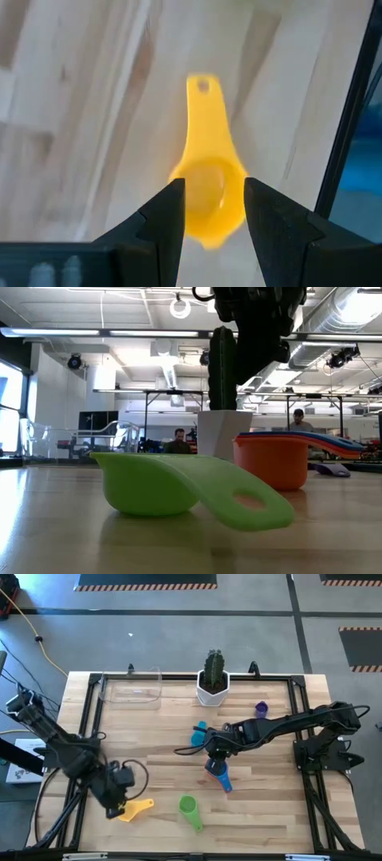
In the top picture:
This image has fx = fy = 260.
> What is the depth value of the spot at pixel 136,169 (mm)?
From where the picture was taken, the spot at pixel 136,169 is about 236 millimeters away.
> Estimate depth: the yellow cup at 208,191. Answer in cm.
The yellow cup at 208,191 appears at a camera distance of 23.2 centimeters.
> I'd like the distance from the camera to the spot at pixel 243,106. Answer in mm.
From the lens, the spot at pixel 243,106 is about 257 millimeters away.
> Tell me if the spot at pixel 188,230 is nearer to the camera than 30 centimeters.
Yes.
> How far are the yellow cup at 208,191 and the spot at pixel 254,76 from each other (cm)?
The vector from the yellow cup at 208,191 to the spot at pixel 254,76 has a length of 12.4 centimeters.
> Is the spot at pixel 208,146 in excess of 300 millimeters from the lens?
No.
